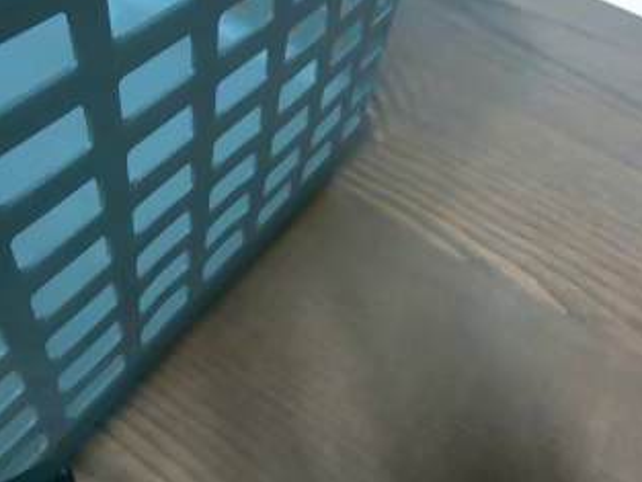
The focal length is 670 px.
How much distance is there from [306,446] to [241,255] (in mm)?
92

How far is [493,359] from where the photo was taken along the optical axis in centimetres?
31.8

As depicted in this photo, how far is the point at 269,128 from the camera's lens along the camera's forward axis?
0.26 meters

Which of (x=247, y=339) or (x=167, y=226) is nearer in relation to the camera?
(x=167, y=226)

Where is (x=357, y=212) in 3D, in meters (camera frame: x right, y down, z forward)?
(0.022, -0.016, 0.375)

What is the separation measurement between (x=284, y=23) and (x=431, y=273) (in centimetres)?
17.1

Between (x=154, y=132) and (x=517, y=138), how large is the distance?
0.960 ft

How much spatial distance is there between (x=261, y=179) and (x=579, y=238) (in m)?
0.20

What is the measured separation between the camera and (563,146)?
42.8 centimetres

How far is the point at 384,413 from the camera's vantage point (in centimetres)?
29.7

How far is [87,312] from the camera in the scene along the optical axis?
21.6 cm

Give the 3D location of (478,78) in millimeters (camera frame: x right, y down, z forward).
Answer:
(113, -115, 467)

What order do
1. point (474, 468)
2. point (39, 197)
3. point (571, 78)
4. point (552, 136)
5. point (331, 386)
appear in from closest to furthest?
point (39, 197)
point (474, 468)
point (331, 386)
point (552, 136)
point (571, 78)

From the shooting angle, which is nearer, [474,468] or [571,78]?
[474,468]

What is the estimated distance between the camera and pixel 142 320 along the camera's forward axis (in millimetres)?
254

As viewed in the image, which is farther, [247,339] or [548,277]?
[548,277]

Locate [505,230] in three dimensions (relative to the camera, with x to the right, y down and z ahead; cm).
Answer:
(10.6, -0.6, 37.4)

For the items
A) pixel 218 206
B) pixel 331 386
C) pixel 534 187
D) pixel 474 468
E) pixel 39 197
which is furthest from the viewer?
pixel 534 187

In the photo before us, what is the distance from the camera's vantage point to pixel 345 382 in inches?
12.03

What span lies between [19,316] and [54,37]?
0.726 ft

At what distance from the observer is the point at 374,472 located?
278mm

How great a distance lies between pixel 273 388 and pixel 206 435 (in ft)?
0.12

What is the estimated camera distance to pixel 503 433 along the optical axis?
29.3cm
